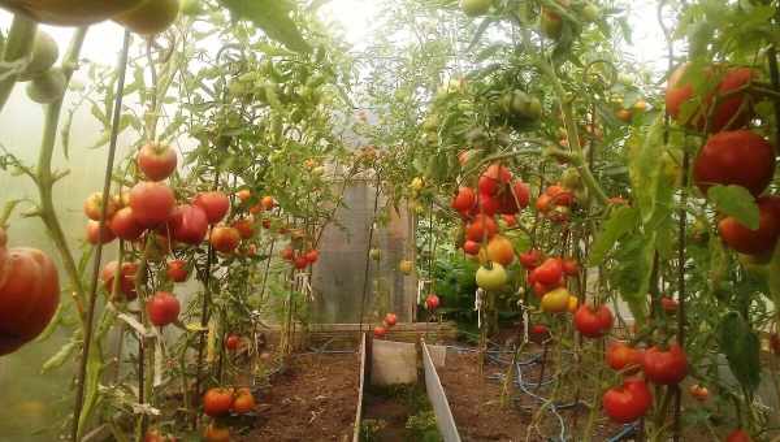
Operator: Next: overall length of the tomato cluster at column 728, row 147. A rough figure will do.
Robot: about 18cm
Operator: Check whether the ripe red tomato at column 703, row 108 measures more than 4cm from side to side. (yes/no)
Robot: yes
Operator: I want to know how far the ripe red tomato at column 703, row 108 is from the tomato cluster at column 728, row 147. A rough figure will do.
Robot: about 5cm
